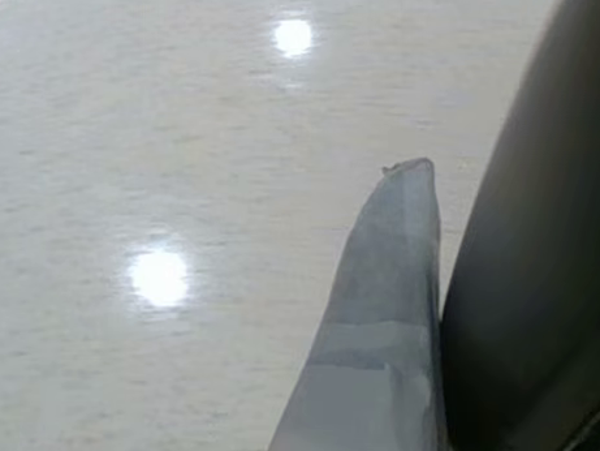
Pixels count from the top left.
Which would the camera see as farther away: the surface at <444, 89> or the surface at <219, 383>? Answer in a sentence. Between the surface at <444, 89> and the surface at <219, 383>, the one lying at greater depth is the surface at <444, 89>.
Tell me the distance from the viewpoint to the surface at <129, 370>. Answer in millimetres. Answer in a sentence. The distance between the camera and the surface at <129, 370> comes out to 380 millimetres.
Give the depth of the surface at <109, 407> relative to the camera. Answer in millimetres. Answer in a sentence. The z-distance from the camera to the surface at <109, 407> is 373 millimetres.
